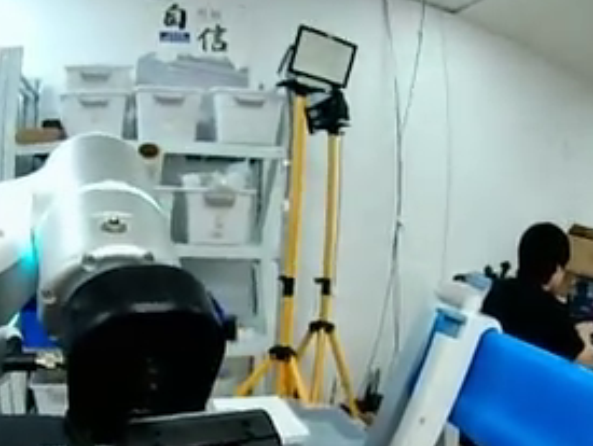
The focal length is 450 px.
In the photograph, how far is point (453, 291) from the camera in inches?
89.15

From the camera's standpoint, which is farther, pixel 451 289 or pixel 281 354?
pixel 451 289

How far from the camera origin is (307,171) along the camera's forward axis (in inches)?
97.68

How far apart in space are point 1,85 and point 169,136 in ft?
2.436

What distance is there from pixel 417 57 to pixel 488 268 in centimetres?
131.7

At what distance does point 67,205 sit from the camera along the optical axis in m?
0.270

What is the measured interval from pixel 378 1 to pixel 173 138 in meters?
1.752

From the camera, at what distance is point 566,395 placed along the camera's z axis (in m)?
0.209

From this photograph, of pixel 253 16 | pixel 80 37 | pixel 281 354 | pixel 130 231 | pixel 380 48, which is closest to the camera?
pixel 130 231

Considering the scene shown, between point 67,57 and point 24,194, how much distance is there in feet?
7.262

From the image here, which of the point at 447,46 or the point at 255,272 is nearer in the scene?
the point at 255,272

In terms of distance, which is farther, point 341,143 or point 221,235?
point 341,143

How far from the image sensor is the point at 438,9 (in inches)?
112.29

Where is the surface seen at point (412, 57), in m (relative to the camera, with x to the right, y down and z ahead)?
(0.787, -1.079, 2.751)

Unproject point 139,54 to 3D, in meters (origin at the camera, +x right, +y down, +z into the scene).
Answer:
(-0.769, -0.925, 2.211)

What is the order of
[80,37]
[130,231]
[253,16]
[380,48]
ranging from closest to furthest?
[130,231] < [80,37] < [253,16] < [380,48]

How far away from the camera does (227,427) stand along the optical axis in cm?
19.3

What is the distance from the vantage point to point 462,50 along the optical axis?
2910 mm

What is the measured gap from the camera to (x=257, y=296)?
2.345 m

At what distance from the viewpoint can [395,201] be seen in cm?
269.8

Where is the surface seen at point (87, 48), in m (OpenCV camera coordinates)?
(-1.026, -0.980, 2.119)

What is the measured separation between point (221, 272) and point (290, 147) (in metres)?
0.871

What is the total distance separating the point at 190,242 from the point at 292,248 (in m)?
0.409
